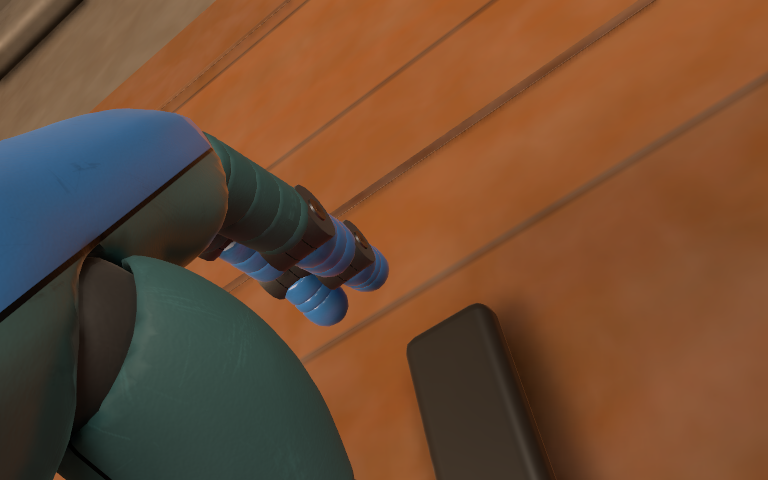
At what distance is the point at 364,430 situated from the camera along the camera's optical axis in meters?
0.274

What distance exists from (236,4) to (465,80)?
0.296 meters

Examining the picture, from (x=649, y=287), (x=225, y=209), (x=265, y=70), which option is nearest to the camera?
(x=225, y=209)

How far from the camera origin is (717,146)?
24.3 centimetres

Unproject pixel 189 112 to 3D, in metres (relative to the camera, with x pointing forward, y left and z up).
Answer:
(0.520, 0.142, 0.093)

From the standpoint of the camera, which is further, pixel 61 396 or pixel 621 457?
pixel 621 457

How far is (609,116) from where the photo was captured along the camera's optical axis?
0.278 m

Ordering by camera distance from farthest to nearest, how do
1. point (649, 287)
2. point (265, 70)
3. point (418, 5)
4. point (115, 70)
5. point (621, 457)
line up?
point (115, 70)
point (265, 70)
point (418, 5)
point (649, 287)
point (621, 457)

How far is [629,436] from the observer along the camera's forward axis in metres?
0.212

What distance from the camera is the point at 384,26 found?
0.414 meters

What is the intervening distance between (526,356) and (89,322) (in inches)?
7.46

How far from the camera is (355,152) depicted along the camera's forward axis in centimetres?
36.9

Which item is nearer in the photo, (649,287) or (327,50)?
(649,287)

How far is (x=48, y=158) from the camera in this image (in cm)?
9.0

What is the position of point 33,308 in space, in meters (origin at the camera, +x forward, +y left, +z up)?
(0.069, 0.034, -0.007)

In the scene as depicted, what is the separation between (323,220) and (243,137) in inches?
11.48

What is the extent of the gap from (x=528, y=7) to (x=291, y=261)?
22.4 centimetres

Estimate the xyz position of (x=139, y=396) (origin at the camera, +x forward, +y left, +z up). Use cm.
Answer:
(7.9, 2.7, -1.7)

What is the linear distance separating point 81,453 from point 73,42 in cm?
107.2

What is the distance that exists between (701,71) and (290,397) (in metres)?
0.229

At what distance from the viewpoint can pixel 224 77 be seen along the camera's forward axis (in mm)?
513

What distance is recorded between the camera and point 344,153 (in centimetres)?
37.5

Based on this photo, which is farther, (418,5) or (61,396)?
(418,5)
